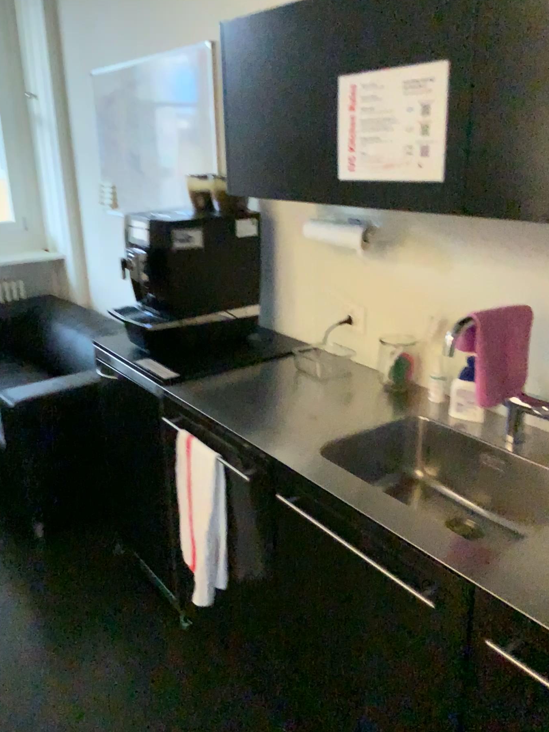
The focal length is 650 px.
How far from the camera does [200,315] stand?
218 cm

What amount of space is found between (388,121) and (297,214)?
896mm

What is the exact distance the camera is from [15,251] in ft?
14.1

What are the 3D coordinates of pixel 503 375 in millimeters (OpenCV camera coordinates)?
(511, 22, 1442)

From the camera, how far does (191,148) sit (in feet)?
8.74

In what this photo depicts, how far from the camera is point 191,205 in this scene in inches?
94.4

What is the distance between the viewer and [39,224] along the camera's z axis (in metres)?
4.33

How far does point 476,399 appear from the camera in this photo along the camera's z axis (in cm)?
156

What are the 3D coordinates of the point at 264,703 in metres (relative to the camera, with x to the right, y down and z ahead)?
(-0.03, 0.98, 1.90)

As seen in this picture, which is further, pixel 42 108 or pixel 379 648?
pixel 42 108

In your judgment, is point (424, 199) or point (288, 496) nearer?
point (424, 199)

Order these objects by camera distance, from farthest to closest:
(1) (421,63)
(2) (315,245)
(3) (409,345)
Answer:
(2) (315,245)
(3) (409,345)
(1) (421,63)

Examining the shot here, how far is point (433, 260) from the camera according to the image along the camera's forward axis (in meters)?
1.76

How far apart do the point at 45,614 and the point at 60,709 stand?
450mm

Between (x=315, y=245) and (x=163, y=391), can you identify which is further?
(x=315, y=245)

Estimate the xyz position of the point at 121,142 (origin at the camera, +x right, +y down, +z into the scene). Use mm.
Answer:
(-776, -1135, 3251)

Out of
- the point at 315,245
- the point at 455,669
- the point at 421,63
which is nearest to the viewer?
the point at 455,669

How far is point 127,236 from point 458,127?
2417 mm

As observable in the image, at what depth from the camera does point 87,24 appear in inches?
131

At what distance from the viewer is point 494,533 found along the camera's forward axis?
1519mm

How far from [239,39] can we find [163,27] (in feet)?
4.03

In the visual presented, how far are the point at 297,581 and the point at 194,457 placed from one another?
0.43 metres

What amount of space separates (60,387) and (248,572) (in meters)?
1.27
